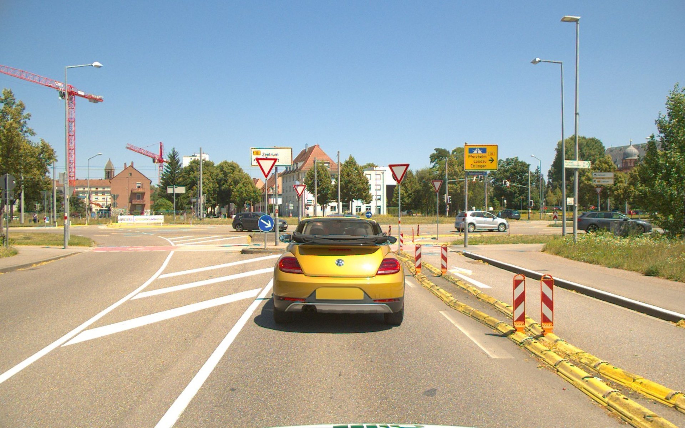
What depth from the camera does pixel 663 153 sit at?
24.6m

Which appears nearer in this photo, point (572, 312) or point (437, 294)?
point (572, 312)

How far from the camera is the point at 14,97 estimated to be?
36.2 meters

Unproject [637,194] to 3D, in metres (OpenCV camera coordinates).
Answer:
(11.89, -0.64, 23.69)

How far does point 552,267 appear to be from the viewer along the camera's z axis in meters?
15.1

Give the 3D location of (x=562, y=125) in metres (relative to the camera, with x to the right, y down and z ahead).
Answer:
(12.22, -4.62, 32.87)

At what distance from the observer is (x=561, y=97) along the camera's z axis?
108 ft

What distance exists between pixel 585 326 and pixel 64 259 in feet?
63.0

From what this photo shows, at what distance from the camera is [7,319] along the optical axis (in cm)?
874

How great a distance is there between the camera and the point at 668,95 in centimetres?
2438

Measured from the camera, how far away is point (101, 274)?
15427 mm

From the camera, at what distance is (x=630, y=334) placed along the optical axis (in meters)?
7.48

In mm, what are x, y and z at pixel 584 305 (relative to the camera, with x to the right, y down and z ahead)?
(4069, 1550, 9899)

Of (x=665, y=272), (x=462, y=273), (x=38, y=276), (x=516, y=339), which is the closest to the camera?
(x=516, y=339)

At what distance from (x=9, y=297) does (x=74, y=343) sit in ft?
18.2

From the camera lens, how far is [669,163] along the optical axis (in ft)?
78.1

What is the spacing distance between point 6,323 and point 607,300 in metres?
9.95

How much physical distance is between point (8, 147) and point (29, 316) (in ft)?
102

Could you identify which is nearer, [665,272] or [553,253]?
[665,272]

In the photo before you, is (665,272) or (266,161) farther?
(266,161)

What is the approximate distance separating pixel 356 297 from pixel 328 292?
36 cm

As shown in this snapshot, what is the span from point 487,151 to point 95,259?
16.6 m

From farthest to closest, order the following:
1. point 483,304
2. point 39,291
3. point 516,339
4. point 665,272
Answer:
point 665,272
point 39,291
point 483,304
point 516,339
